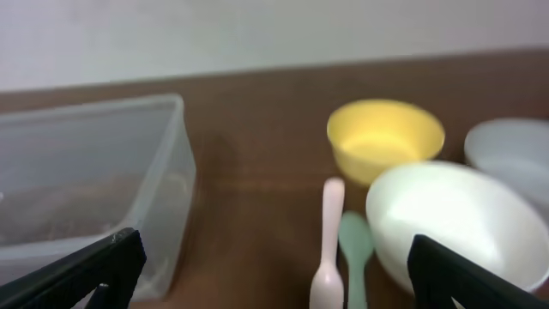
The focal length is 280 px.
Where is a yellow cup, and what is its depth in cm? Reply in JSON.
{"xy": [386, 133], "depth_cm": 35.3}
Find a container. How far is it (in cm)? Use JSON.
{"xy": [98, 170], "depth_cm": 34.9}
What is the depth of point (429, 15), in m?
0.494
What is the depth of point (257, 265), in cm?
24.2
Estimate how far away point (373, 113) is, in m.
0.346
